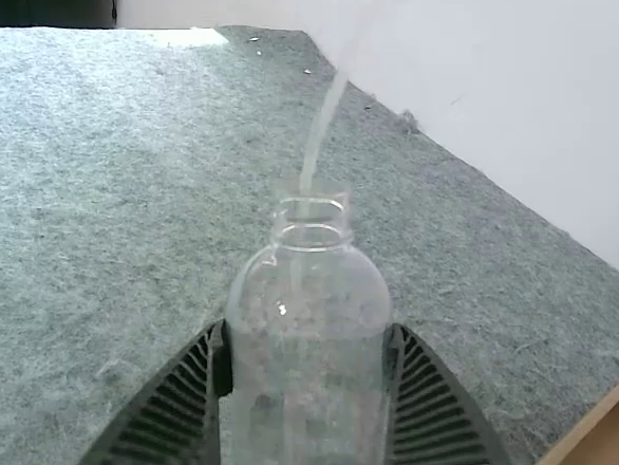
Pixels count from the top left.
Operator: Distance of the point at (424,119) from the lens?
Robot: 0.491 m
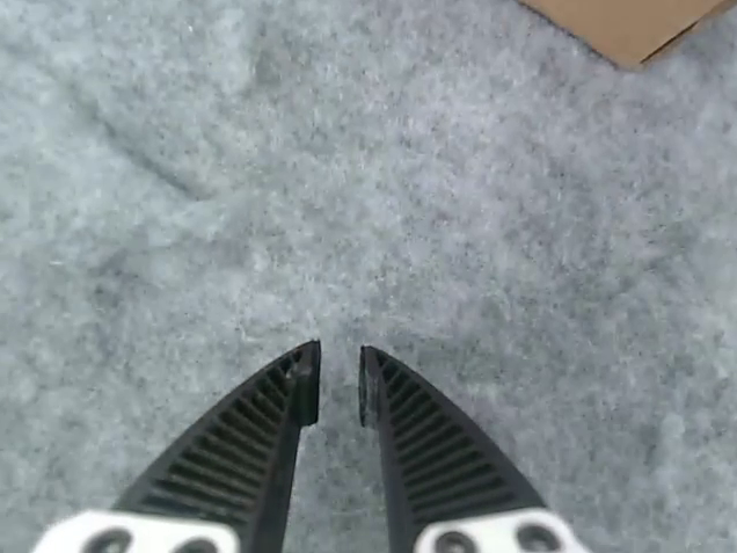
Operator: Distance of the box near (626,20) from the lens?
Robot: 0.148 m
